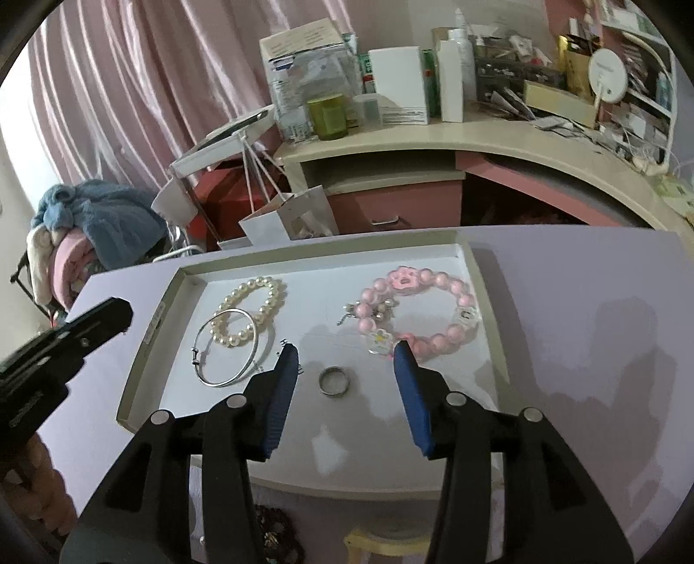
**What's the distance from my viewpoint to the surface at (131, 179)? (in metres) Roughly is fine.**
0.87 m

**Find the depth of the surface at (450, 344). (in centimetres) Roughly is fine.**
17 cm

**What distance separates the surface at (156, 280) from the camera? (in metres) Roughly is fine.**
0.32 m

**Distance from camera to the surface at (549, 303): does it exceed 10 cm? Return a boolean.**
True

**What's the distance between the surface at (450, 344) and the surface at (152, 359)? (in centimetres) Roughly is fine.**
27 cm

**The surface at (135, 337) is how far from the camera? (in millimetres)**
250 mm

